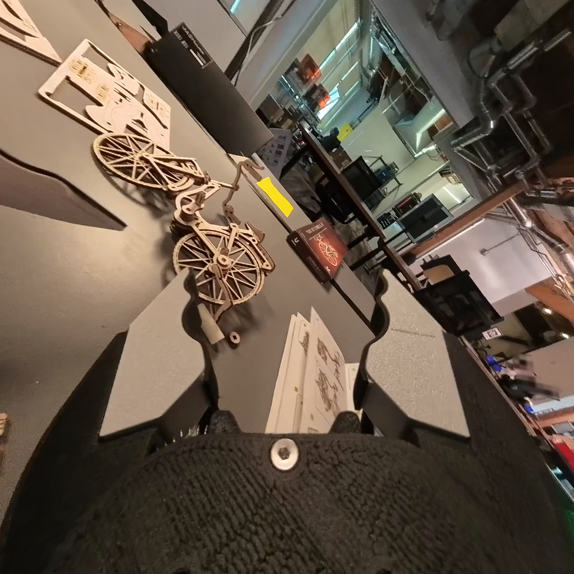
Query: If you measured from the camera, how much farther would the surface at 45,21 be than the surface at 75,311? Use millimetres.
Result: 112
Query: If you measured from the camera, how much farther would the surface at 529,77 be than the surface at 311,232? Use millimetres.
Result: 2761
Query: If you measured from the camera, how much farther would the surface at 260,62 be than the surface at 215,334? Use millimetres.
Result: 4016
